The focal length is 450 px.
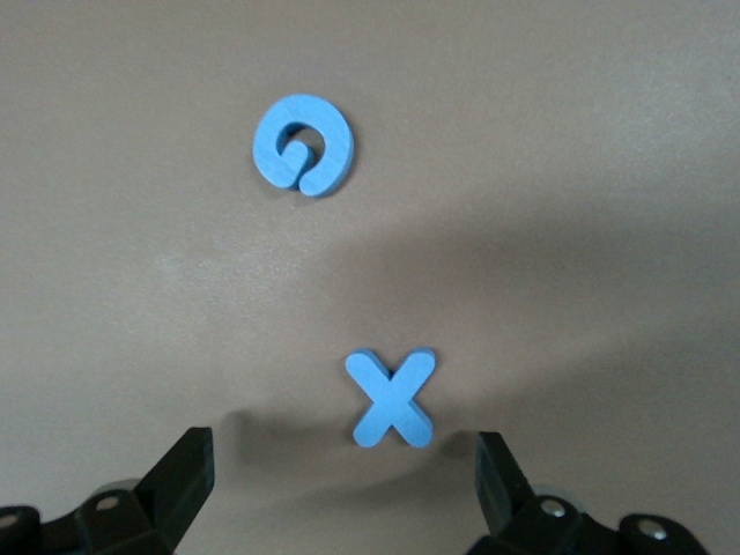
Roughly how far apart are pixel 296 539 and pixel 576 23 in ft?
0.646

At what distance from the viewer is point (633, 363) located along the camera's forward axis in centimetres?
14.5

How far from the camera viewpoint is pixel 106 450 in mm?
163

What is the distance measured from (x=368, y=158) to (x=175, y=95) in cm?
7.1

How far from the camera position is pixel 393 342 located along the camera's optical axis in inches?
5.96

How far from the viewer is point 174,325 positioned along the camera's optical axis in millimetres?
158

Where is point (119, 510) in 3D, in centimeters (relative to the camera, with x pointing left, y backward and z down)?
(5.9, -10.3, 5.3)

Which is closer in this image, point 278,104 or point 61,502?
point 278,104

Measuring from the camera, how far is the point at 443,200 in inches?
5.82

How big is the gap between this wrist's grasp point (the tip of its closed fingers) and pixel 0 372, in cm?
13.1

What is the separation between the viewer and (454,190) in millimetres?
147

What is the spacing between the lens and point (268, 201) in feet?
0.502

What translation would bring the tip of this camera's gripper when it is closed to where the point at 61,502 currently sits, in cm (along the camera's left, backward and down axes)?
(10.5, -0.1, 1.9)

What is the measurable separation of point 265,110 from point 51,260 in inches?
3.74

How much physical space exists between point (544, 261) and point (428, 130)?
5.7 centimetres

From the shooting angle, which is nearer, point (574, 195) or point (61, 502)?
point (574, 195)

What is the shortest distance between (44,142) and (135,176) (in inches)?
1.44

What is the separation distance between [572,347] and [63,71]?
0.656 ft

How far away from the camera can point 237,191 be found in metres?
0.154

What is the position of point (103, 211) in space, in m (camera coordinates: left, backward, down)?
(0.096, -0.158, -0.025)

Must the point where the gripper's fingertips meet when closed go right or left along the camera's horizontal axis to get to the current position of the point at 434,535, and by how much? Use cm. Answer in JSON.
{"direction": "right", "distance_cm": 3.1}

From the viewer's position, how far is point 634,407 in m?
0.145

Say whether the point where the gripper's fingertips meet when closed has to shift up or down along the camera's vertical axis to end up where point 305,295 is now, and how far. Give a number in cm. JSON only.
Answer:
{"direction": "up", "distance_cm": 5.8}

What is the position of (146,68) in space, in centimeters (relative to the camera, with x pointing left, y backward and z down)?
(7.9, -15.4, -7.4)
